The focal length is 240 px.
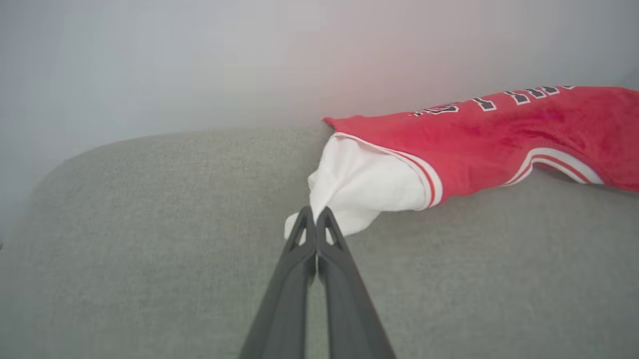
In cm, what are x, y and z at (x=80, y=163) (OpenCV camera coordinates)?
(-25.3, -2.8, 24.6)

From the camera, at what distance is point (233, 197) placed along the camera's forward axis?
22.0cm

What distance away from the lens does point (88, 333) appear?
161 millimetres

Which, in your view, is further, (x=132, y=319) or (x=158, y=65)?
(x=158, y=65)

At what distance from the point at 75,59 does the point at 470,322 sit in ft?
1.834

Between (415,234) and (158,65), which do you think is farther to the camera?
(158,65)

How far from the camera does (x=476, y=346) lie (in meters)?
0.163

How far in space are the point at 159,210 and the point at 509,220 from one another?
313mm

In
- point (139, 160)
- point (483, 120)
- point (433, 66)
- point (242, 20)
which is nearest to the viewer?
point (483, 120)

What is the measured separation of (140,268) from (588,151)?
0.391 m

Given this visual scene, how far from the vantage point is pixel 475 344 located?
16.4 cm

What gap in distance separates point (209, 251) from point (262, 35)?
297mm

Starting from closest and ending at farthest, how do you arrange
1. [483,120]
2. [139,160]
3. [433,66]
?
[483,120]
[139,160]
[433,66]

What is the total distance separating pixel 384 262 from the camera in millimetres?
191

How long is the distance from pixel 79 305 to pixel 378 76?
45.5 centimetres

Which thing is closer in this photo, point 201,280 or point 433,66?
point 201,280

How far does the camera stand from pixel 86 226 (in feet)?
0.669

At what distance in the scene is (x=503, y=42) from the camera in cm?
36.7

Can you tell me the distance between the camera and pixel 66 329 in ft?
0.532

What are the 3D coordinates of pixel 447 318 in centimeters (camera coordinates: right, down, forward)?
(9.1, 9.2, 17.2)

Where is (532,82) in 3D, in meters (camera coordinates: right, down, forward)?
(0.397, -0.203, 0.438)

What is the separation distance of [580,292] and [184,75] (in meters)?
0.526

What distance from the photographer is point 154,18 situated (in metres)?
0.297
